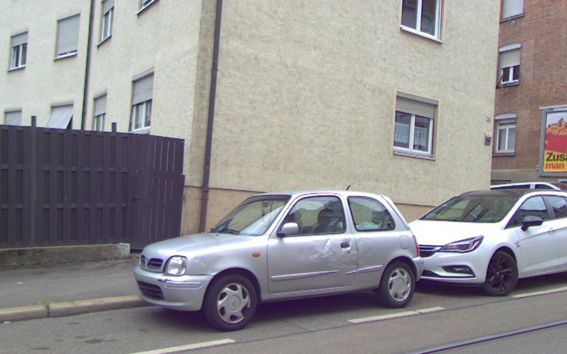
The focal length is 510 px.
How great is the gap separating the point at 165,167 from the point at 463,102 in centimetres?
829

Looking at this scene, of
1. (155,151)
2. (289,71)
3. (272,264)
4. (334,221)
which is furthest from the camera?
(289,71)

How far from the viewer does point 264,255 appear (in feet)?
17.6

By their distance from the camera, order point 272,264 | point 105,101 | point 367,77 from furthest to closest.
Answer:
point 105,101 > point 367,77 > point 272,264

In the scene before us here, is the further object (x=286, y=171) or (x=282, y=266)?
(x=286, y=171)

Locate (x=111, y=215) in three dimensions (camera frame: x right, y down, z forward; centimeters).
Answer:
(-290, 63, 838)

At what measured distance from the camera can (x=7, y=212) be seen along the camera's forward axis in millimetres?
7393

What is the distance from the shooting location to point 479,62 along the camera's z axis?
1399 centimetres

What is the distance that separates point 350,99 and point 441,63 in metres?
3.15

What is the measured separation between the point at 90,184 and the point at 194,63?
2766 millimetres

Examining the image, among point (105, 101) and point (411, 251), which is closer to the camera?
point (411, 251)

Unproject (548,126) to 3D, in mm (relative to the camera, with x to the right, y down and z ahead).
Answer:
(11648, -2145, 23918)

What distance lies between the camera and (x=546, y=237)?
824 centimetres

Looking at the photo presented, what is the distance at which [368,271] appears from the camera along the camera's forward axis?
6.26 meters

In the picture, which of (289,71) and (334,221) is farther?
(289,71)

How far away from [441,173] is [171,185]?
723 centimetres

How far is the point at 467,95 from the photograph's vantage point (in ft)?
44.9

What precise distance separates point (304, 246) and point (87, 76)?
39.2ft

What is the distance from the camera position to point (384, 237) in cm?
641

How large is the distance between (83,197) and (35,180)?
78 centimetres

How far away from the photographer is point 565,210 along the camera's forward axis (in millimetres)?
8830

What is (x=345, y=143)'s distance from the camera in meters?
11.2

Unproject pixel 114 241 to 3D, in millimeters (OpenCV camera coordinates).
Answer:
(-2817, 1040, 8299)
